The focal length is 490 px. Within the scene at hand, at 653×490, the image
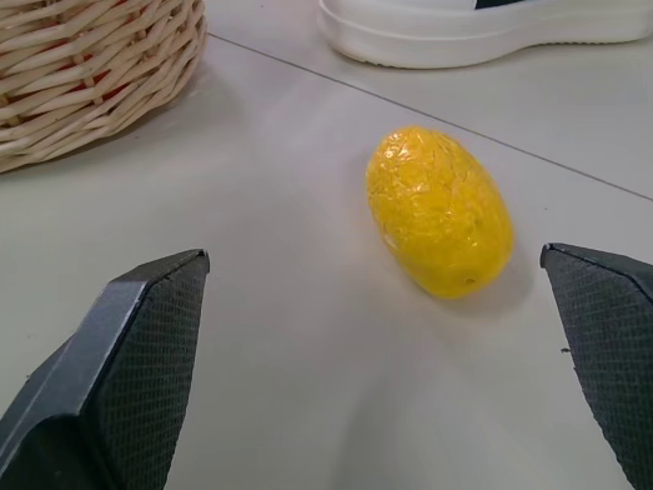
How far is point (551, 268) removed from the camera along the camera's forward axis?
99 millimetres

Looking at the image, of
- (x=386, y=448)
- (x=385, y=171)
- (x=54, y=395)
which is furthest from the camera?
(x=385, y=171)

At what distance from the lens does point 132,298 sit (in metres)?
0.071

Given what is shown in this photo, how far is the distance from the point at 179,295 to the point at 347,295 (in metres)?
0.102

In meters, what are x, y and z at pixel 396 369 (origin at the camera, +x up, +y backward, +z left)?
(-0.040, -0.158, -0.022)

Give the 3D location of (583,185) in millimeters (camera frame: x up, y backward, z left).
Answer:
(28, -230, -122)

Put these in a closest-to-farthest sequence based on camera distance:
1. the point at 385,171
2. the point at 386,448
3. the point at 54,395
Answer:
the point at 54,395, the point at 386,448, the point at 385,171

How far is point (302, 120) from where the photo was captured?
10.56 inches

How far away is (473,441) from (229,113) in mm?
206

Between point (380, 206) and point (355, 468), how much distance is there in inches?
3.55

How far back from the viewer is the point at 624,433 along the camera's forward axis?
0.074m

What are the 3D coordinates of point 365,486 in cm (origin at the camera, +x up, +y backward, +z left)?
(-6.3, -12.9, -1.0)

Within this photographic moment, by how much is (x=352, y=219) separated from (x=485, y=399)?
93mm

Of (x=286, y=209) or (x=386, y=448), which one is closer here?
(x=386, y=448)

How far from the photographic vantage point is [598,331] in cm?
8.1

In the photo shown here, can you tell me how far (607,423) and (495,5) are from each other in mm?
285

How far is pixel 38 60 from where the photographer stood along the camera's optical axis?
0.189m

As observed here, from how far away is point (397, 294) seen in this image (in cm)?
18.2

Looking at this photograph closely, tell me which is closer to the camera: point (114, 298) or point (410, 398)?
point (114, 298)

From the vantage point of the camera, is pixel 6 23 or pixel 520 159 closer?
pixel 6 23

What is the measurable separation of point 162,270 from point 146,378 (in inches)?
0.73

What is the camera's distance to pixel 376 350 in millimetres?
163

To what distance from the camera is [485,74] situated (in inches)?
12.27
